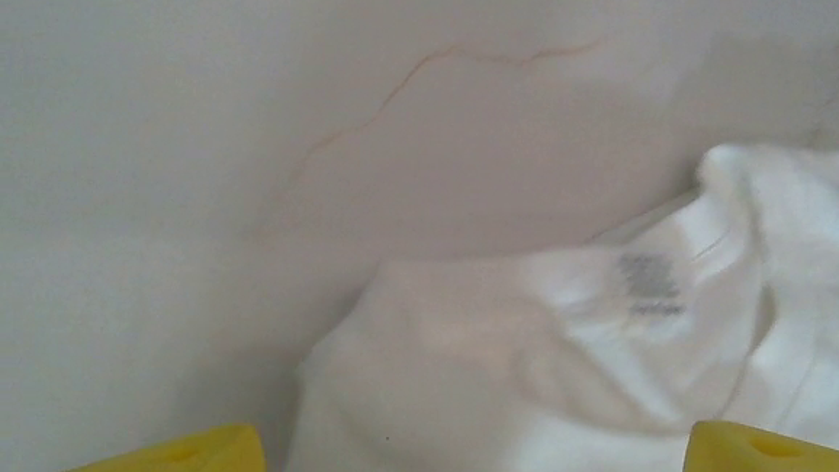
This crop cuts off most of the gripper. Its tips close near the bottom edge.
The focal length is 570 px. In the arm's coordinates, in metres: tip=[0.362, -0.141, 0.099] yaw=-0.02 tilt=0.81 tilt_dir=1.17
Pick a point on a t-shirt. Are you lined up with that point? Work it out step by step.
T-shirt: pixel (501, 407)
Spot straight below the gripper: (376, 434)
Gap right in the image ≈ 0.037 m
Gap up in the image ≈ 0.007 m
Image right, in the arm's axes = (cos(yaw), sin(yaw)) = (cos(-0.02), sin(-0.02)) = (1.000, -0.020)
Image up, in the arm's axes = (-sin(yaw), cos(yaw)) = (0.020, 1.000)
Move = gap right × image right + gap up × image up = 0.037 × (1.000, -0.020) + 0.007 × (0.020, 1.000) = (0.037, 0.006) m
New position = tip + move = (0.362, -0.141) + (0.037, 0.006) = (0.399, -0.135) m
Length of the move = √(0.037² + 0.006²) = 0.037 m
Lined up (within 0.02 m)? 0.037 ≥ 0.02, so no
